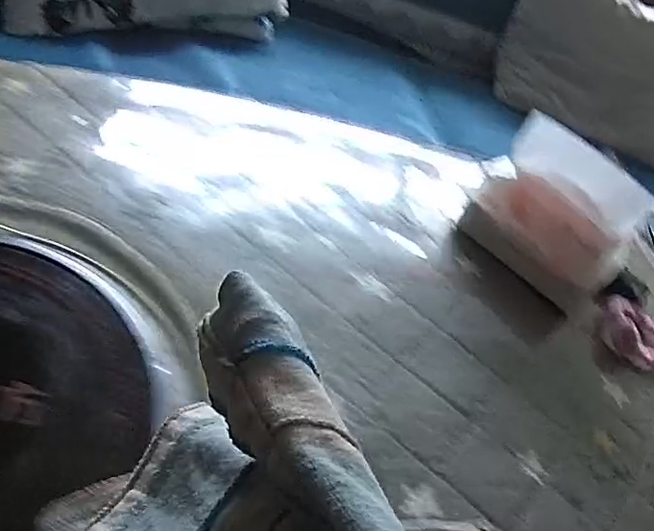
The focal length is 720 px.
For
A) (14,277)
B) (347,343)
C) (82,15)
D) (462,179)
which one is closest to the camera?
(14,277)

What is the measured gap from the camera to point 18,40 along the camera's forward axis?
1246 millimetres

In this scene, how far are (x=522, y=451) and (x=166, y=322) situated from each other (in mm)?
221

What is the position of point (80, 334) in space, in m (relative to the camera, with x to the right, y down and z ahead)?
(-0.131, 0.031, 0.361)

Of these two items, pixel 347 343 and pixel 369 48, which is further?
pixel 369 48

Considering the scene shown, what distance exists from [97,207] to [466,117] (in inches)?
54.44

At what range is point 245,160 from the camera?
534mm

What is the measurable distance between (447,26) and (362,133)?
1.407 meters

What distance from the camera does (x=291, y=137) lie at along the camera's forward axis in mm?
586

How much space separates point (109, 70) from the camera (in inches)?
49.69

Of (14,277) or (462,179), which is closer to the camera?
(14,277)

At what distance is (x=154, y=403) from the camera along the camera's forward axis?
0.343 meters

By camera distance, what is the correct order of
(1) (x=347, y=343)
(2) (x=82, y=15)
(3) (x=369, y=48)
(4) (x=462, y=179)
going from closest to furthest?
(1) (x=347, y=343) → (4) (x=462, y=179) → (2) (x=82, y=15) → (3) (x=369, y=48)

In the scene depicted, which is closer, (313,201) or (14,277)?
(14,277)

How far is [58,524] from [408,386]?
8.53 inches

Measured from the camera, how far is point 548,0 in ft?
6.028

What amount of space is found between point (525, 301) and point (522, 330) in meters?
0.040

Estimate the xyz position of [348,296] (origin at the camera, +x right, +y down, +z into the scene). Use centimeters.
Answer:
(1.3, 2.0, 45.5)

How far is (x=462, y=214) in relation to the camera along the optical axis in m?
0.562

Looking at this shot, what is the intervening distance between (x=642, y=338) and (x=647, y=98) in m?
1.642

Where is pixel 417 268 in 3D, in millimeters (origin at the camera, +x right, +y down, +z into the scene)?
(64, 2, 506)

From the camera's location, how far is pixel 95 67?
4.114 feet

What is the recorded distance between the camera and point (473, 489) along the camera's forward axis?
0.366 meters
